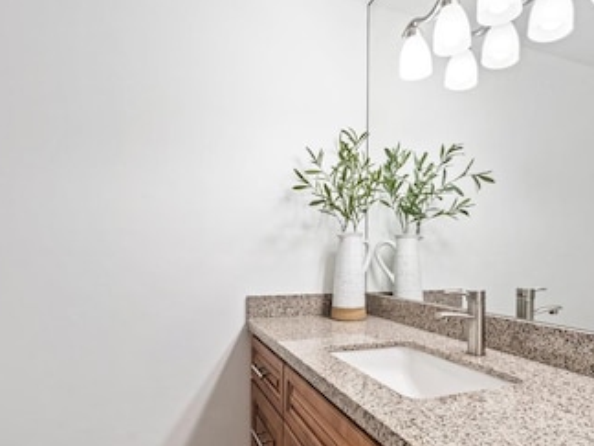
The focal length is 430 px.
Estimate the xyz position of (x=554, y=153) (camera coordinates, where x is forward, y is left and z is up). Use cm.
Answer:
(115, -72, 19)

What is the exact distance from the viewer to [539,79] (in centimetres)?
124

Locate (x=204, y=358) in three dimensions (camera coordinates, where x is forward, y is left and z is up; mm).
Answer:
(1711, 361, -554)

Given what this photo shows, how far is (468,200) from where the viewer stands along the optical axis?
4.81 feet

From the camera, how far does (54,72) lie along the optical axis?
5.37 ft

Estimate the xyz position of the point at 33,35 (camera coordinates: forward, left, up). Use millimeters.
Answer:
(1629, 886, 625)

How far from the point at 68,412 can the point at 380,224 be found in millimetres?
1417

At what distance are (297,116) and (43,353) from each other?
134 cm

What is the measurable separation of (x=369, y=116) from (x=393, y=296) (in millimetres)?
846

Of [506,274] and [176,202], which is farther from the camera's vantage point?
[176,202]

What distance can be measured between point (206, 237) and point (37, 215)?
22.4 inches

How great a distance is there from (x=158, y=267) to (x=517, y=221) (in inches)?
50.7

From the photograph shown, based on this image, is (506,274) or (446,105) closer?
(506,274)

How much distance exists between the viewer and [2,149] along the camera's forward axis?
1.56m

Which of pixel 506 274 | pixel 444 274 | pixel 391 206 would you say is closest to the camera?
pixel 506 274

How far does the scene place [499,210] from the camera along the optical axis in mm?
1334

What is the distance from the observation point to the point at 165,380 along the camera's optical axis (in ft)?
5.45

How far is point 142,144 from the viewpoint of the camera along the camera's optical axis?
1.71 metres

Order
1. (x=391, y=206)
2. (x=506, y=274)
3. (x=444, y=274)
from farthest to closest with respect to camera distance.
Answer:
1. (x=391, y=206)
2. (x=444, y=274)
3. (x=506, y=274)

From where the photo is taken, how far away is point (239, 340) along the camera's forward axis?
1.76 m

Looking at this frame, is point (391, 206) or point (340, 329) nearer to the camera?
point (340, 329)

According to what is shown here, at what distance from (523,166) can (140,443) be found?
1.66 m

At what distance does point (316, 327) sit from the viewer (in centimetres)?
159
